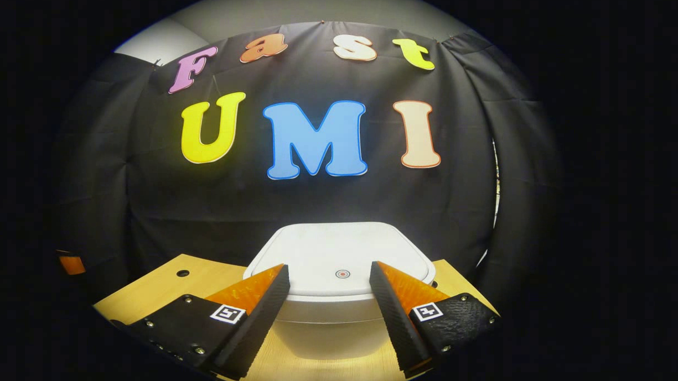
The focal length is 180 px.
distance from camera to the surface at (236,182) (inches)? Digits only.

21.2

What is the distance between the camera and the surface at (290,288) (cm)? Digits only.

13.4

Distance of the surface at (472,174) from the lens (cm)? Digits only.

57.9

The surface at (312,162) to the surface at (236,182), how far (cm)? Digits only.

28.1

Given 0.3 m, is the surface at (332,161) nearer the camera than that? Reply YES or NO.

NO

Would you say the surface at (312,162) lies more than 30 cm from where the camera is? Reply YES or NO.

YES

